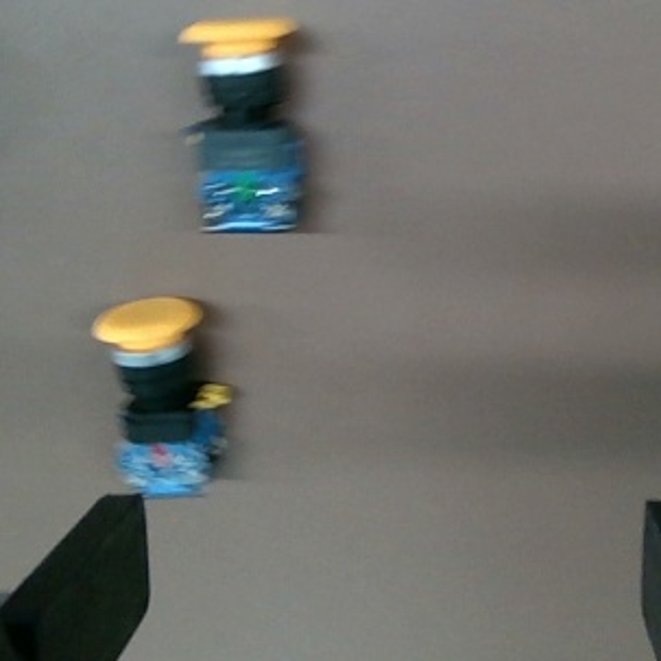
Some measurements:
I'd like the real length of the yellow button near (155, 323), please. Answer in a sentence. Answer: That's around 4.2cm.
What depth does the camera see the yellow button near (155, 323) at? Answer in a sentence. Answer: Its depth is about 33.8cm.
